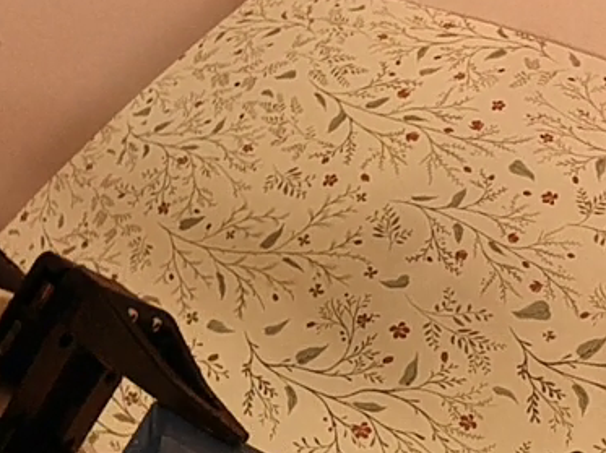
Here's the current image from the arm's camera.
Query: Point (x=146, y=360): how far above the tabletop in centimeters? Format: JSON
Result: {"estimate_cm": 29.4}
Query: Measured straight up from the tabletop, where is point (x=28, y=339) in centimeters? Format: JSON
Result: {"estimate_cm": 31.1}
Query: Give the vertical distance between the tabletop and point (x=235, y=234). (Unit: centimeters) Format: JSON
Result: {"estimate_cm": 0.0}
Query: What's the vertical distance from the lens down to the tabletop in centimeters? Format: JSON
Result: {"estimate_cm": 45.3}
